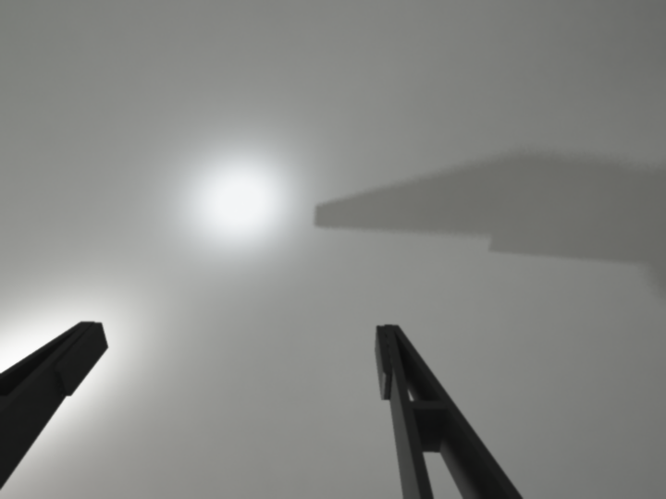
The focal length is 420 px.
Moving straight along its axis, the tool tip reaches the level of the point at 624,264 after 1.3 in.
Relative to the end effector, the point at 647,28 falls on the right.
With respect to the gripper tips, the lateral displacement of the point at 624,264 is 4.2 in right.
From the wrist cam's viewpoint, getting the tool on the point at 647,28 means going up.
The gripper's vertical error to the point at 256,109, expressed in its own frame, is 1.6 in up.
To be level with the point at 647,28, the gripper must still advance 1.7 in.
